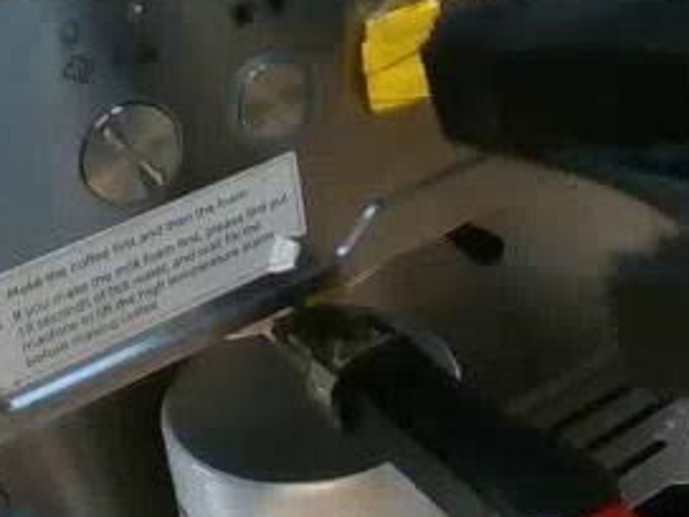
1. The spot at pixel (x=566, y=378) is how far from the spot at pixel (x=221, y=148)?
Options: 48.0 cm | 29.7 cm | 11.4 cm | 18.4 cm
29.7 cm
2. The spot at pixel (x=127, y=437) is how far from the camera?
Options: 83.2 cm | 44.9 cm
44.9 cm
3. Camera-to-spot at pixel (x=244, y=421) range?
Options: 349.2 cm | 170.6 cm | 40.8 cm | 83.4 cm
40.8 cm
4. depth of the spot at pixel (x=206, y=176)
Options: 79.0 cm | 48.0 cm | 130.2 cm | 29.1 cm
29.1 cm
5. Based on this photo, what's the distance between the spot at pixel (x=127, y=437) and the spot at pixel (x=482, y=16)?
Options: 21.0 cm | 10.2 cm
21.0 cm
